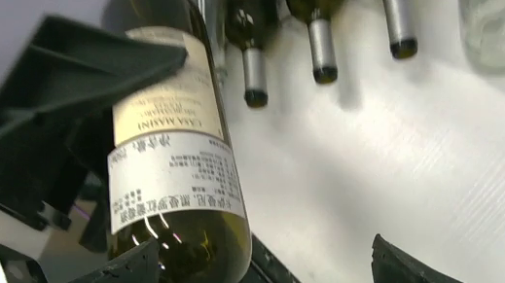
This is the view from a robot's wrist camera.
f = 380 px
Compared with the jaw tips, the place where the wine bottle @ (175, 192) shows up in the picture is higher.
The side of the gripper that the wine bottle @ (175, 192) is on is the left.
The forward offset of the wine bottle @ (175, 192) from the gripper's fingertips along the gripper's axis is 3.7 centimeters.
